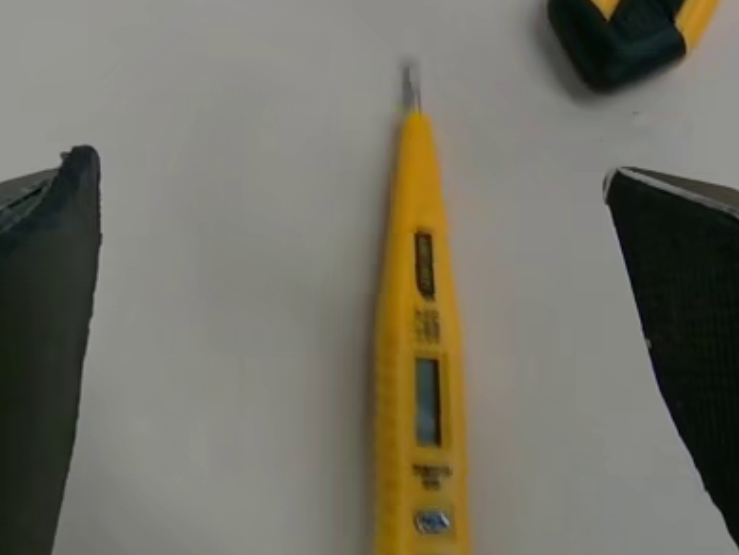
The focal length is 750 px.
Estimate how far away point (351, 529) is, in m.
0.141
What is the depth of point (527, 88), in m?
0.177
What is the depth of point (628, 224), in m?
0.095
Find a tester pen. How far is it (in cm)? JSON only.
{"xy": [417, 374], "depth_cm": 14.5}
